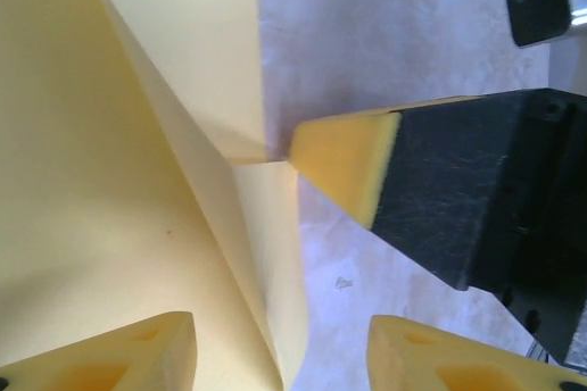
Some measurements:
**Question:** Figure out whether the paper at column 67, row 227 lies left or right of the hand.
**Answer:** To line up with the paper at column 67, row 227, the gripper must shift left.

